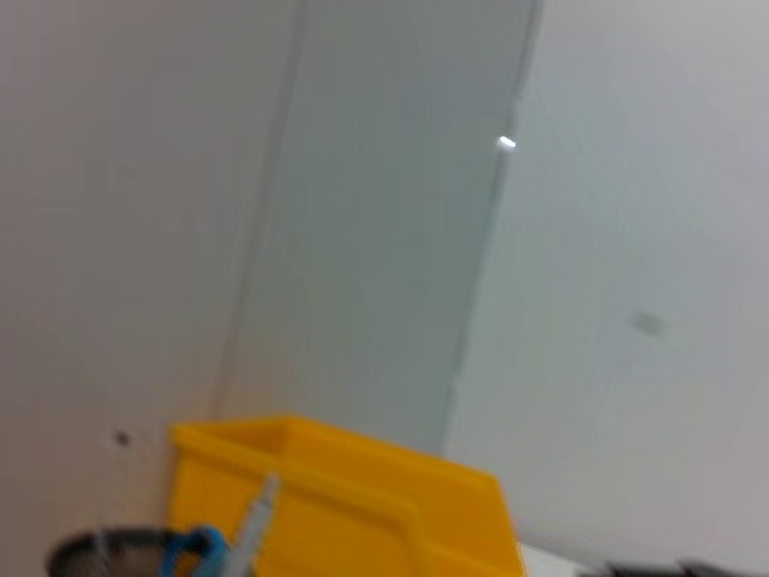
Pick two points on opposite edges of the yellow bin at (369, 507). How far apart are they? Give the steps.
Physical span: about 22.4 cm
Opposite edges: (172, 497), (500, 497)
Span in the image = 500 - 172 = 328 px
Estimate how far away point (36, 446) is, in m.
0.411
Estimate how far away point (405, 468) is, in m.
0.547
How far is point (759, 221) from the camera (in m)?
0.746
